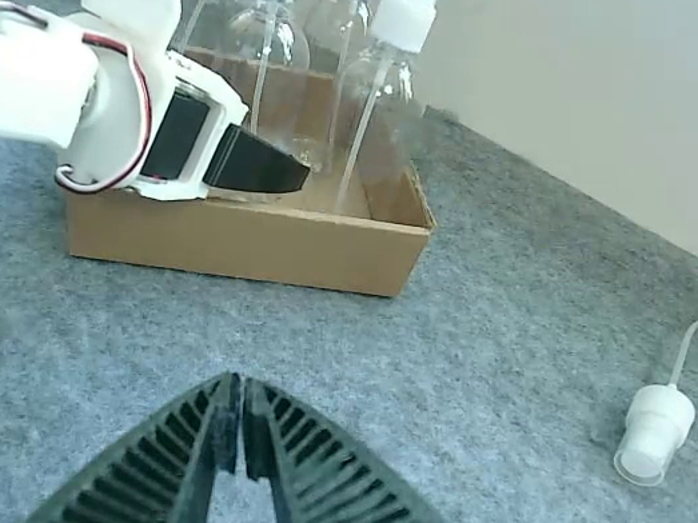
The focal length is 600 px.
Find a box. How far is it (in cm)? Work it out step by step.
Pixel: (365, 251)
Opposite edges: (139, 264), (426, 203)
Span in the image = √((426 - 139)² + (264 - 203)²) = 293 px
Real span ≈ 13.1 cm
Depth = focal length · real span / span in the image = 600 · 13.1 / 293 = 26.8 cm
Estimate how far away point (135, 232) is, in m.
0.247
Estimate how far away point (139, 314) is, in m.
0.243
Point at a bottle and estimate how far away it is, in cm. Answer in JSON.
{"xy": [379, 112], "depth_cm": 25.2}
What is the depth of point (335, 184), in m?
0.348
